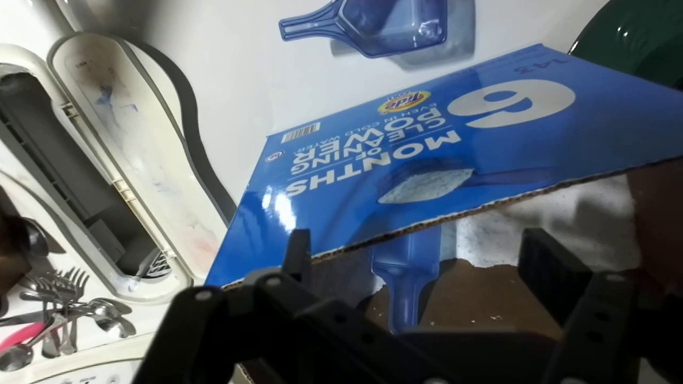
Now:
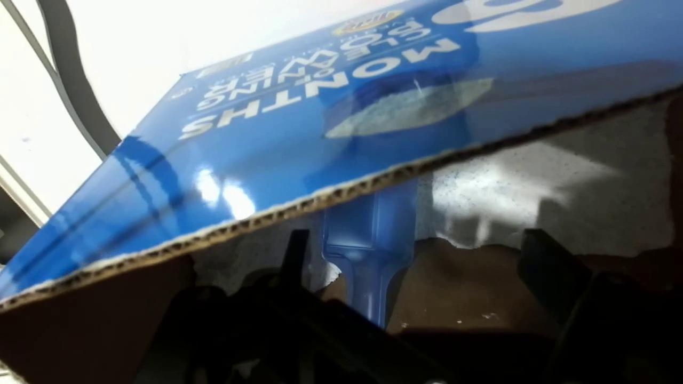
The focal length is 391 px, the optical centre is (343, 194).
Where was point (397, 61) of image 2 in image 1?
[421, 147]
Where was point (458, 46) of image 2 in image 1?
[459, 138]
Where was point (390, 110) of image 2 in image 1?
[415, 187]
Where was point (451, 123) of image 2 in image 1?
[445, 199]
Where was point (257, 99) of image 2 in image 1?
[332, 169]
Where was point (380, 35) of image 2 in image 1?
[411, 119]
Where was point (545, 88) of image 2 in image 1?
[496, 180]
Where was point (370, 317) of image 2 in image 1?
[406, 317]
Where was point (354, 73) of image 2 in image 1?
[394, 154]
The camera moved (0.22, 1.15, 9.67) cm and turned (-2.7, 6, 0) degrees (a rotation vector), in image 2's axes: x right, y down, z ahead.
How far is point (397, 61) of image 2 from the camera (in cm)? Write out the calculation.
In image 1: (421, 147)
Lens distortion: small
Corrected for the turn = (421, 147) rotated by (2.7, -6, 0) degrees = (380, 129)
Parallax in y = 129 - 61 = 68 px
Pixels from centre = 129 - 194 = -65 px
Depth = (focal length * move down - pixels from centre * move ahead) / parallax = (391 * 1.15 - (-65) * 9.67) / 68 = (449.65 - (-628.55)) / 68 = 1078.2 / 68 = 15.9 cm
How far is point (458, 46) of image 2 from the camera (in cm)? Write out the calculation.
In image 1: (459, 138)
Lens distortion: small
Corrected for the turn = (459, 138) rotated by (2.7, -6, 0) degrees = (416, 121)
Parallax in y = 121 - 46 = 75 px
Pixels from centre = 121 - 194 = -73 px
Depth = (focal length * move down - pixels from centre * move ahead) / parallax = (391 * 1.15 - (-73) * 9.67) / 75 = (449.65 - (-705.91)) / 75 = 1155.56 / 75 = 15.4 cm
